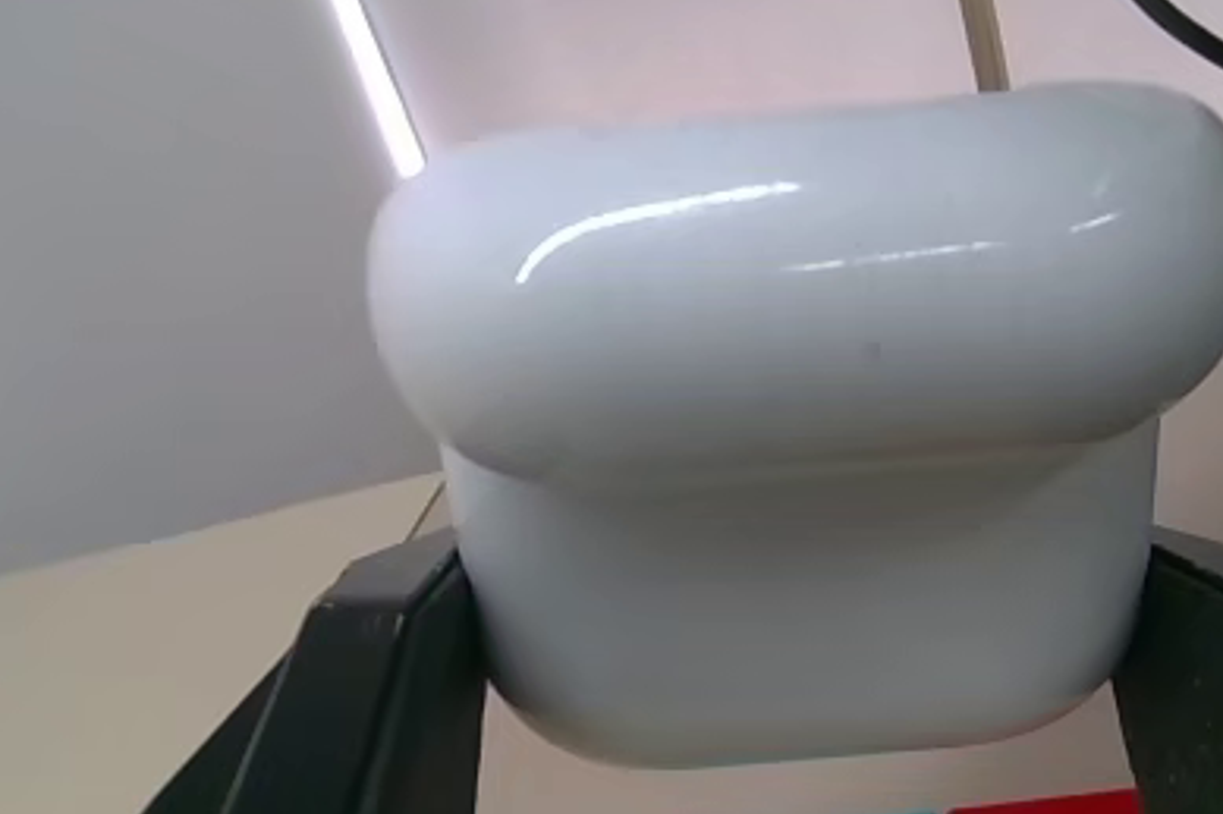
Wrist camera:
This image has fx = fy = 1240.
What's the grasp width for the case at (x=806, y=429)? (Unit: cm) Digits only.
4.8
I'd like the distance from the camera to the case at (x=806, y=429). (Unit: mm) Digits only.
72
